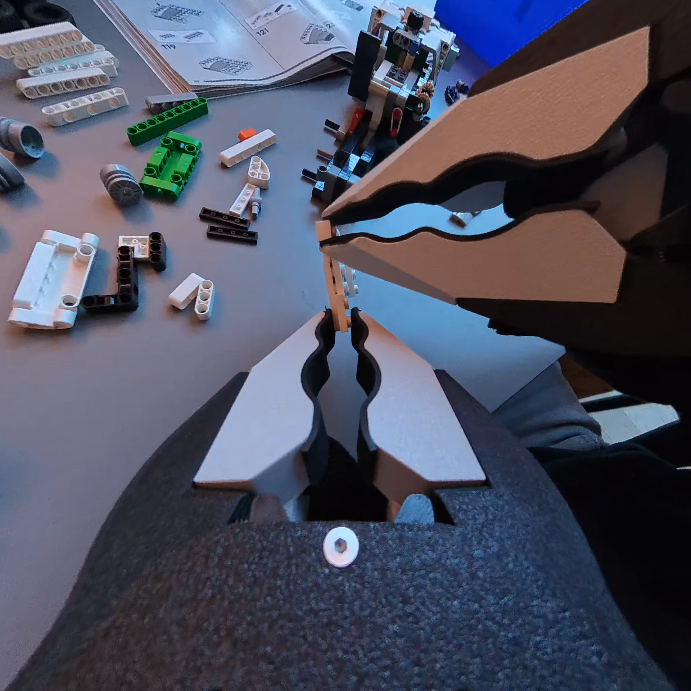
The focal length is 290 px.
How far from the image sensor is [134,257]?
168 millimetres

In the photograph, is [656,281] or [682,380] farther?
[682,380]

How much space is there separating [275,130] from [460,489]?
0.298 meters

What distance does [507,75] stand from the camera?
8.2 centimetres

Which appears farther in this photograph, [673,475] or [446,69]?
[446,69]

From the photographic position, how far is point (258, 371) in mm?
96

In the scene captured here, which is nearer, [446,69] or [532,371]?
[532,371]

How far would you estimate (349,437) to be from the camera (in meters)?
0.164

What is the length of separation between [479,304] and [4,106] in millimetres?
320

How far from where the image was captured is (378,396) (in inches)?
3.37

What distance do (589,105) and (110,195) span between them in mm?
230

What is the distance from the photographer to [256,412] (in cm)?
8.0

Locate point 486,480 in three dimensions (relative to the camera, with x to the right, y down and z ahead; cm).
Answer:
(3.1, 3.0, 6.4)

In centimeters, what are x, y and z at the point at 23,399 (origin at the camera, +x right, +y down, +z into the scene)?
(-14.9, 2.5, 13.4)

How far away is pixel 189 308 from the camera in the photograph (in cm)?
17.0

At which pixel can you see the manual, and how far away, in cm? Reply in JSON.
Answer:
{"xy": [239, 45], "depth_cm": 27.7}

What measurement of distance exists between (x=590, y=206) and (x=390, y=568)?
0.319 ft

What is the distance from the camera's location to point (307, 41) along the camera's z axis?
283 mm

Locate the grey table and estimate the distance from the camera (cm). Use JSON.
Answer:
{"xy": [93, 392], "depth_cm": 14.2}
